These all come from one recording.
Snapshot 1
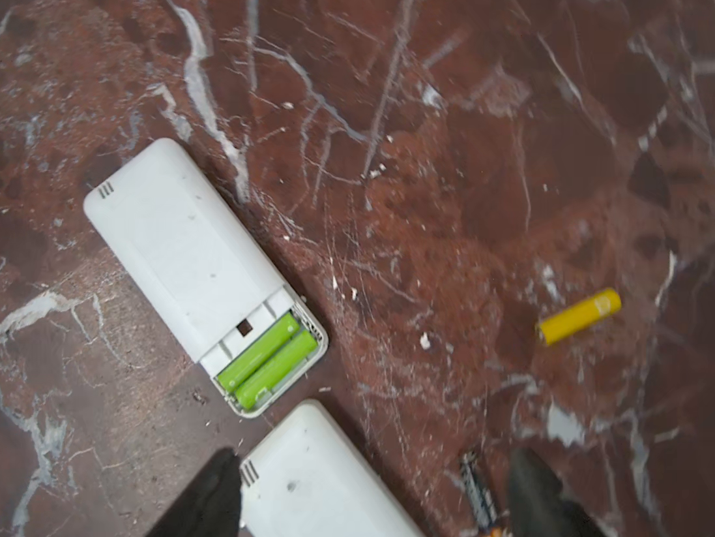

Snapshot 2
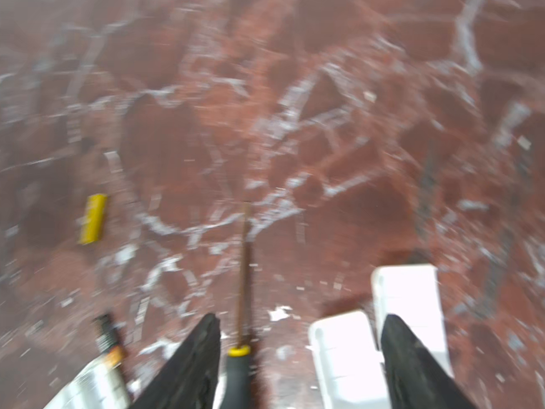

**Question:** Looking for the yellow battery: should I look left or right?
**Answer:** left

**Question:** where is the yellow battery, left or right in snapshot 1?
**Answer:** right

